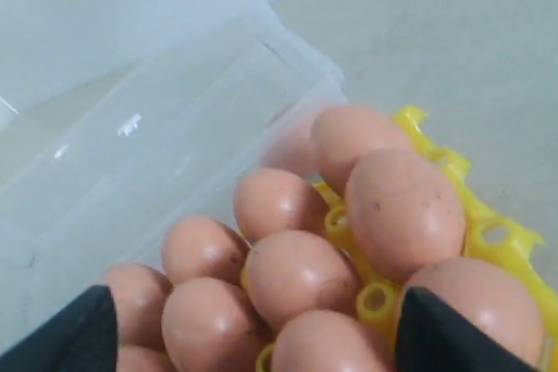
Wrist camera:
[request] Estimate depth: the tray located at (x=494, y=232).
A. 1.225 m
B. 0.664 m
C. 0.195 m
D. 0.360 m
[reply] C.
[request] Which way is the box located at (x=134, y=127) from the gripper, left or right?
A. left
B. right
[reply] A.
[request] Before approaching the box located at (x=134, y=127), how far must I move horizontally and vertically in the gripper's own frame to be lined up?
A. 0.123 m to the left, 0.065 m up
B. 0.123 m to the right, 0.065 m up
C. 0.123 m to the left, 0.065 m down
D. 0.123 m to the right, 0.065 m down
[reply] C.
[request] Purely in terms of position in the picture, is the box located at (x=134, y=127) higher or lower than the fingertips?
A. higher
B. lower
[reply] A.
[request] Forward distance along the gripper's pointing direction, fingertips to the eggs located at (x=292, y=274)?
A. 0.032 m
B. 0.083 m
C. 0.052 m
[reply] B.
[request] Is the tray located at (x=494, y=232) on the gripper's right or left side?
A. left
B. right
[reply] B.
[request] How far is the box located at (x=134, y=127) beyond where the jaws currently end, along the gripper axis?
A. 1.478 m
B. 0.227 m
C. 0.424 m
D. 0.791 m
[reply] C.
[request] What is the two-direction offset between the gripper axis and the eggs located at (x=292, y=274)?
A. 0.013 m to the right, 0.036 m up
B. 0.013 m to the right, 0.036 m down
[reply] B.
